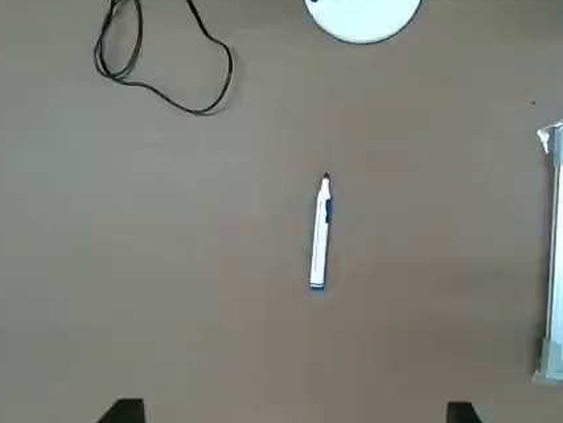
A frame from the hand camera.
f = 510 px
Query: How long would a straight line from the spot at pixel x=438, y=217 to the spot at pixel x=561, y=105 be (metres)? Number only.
Result: 0.192
Query: camera to the spot at pixel x=438, y=217 distance pls
(in metres) Number only.
Result: 0.590
Query: Along the viewing direction, how far away is the spot at pixel x=97, y=72 (metres)? Number only.
Result: 0.637
